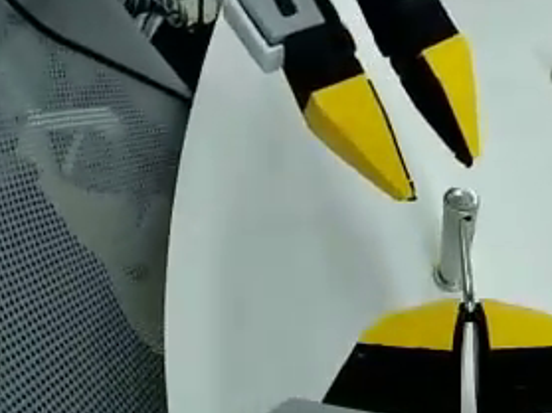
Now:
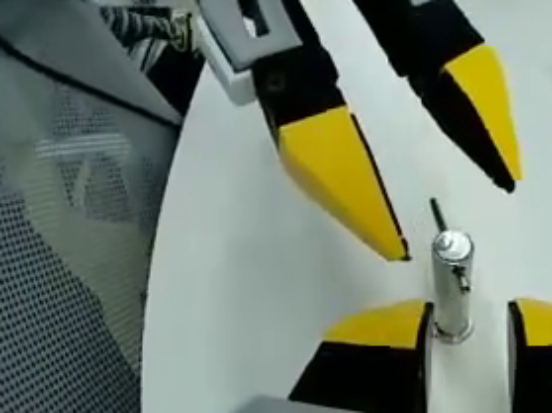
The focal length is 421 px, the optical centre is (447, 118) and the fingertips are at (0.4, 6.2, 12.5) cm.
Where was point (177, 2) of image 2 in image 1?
out of view
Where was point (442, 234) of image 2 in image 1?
[454, 187]
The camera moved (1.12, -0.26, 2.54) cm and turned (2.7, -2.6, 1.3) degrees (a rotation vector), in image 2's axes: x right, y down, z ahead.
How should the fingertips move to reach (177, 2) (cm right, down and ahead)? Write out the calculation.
Same point in image 1: out of view, so can't triangulate
Depth by eye ≈ 17.1 cm
Right of the camera ≈ -13.4 cm
Down from the camera ≈ -5.7 cm
Offset = (right, down, depth) − fingertips = (-13.4, -5.7, 17.1) − (0.4, 6.2, 12.5) = (-13.8, -11.9, 4.6) cm
Would closing now pinch that exact spot? no
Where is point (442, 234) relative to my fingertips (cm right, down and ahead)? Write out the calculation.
Same point in image 1: (454, 187)
Lens distortion: small
With the camera's turn undone = (454, 187) rotated by (-2.7, 2.6, -1.3) degrees = (475, 207)
Parallax in x = 475 − 442 = 33 px
Pixels from centre = 475 − 447 = 28 px
Depth = (focal length × move right − pixels from centre × move ahead) / parallax = (421 × 1.12 − 28 × 2.54) / 33 = (471.52 − 71.12) / 33 = 400.4 / 33 = 12.1 cm
Right of the camera = (x − centre x) × depth / focal length = (442 − 447) × 12.1 / 421 = -0.1 cm
Down from the camera = (y − centre y) × depth / focal length = (234 − 118) × 12.1 / 421 = 3.3 cm
Offset = (right, down, depth) − fingertips = (-0.1, 3.3, 12.1) − (0.4, 6.2, 12.5) = (-0.5, -2.9, -0.4) cm
Would closing now pinch that exact spot? no
